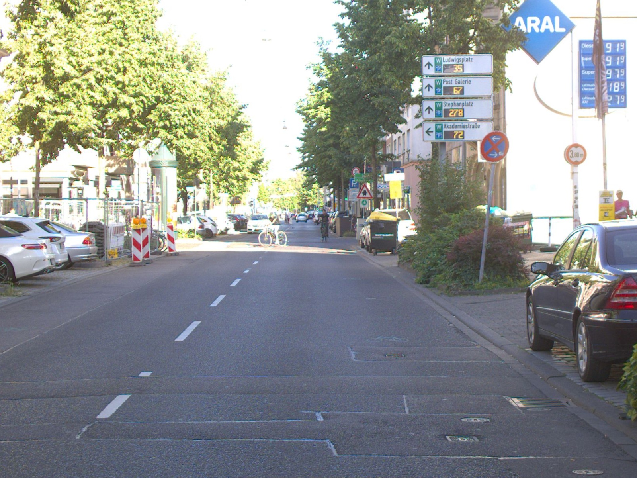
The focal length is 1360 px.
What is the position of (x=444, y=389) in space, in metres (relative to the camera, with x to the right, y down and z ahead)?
(1.09, 1.30, 11.85)

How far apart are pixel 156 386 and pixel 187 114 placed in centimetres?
4077

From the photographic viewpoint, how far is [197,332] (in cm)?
1724

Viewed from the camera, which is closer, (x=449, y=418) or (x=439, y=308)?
(x=449, y=418)

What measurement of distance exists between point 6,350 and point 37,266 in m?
13.5

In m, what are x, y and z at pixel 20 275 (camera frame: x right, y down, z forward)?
(-6.33, 0.77, 29.01)

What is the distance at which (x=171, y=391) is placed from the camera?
11702 mm

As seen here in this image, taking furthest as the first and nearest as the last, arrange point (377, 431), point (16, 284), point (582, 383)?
point (16, 284)
point (582, 383)
point (377, 431)

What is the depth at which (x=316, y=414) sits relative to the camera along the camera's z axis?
10.4 metres

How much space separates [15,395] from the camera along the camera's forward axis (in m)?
11.7

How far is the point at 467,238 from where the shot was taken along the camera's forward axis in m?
25.8

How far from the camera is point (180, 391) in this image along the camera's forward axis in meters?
11.7

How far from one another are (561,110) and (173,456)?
40.0m

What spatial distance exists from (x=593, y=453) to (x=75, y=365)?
6600 millimetres

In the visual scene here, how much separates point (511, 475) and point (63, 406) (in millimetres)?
4364

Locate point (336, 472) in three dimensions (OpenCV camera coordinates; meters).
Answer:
(0.11, 1.38, 8.13)

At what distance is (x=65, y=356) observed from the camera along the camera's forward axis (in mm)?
14893

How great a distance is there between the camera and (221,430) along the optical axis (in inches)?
378

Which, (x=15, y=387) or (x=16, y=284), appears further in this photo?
(x=16, y=284)

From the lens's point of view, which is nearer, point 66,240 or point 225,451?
point 225,451

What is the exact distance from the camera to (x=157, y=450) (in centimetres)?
888

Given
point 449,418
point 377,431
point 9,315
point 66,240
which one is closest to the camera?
point 377,431

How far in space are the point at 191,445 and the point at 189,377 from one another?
3578 mm
